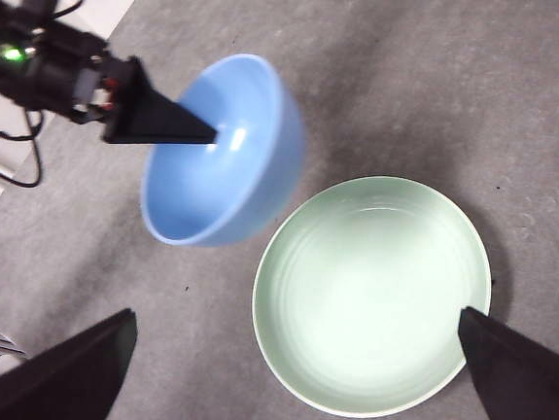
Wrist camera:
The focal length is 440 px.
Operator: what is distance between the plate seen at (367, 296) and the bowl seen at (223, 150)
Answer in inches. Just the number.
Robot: 6.9
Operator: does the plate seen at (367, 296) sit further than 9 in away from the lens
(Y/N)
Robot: Y.
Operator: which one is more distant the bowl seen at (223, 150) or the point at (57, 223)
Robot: point at (57, 223)
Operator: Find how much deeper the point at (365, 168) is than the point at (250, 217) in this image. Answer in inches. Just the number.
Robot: 5.6
